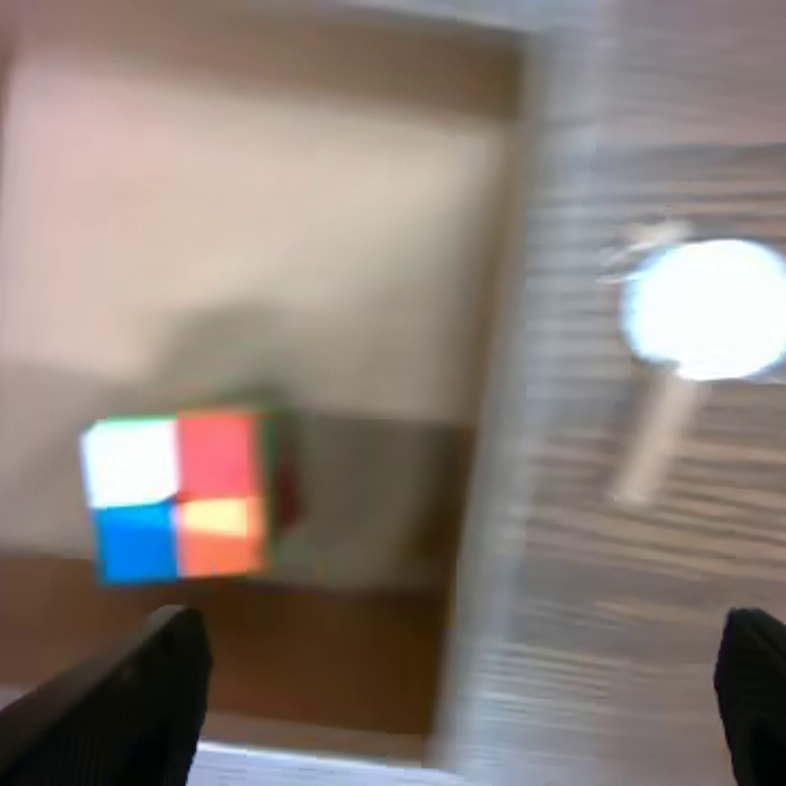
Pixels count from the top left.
The round white wooden-handled drum at pixel x=715, y=293 remains still. In the picture, must the colour cube at pixel x=186, y=472 travel down or up to get to it?
Answer:
up
To get to the wooden handle at pixel x=677, y=394 in this view, which way must the colour cube at pixel x=186, y=472 slide, left or right?
Answer:
right
Without touching the camera, which way should the round white wooden-handled drum at pixel x=715, y=293 be moved sideways so that it's centred horizontally in the frame?
Answer:
left
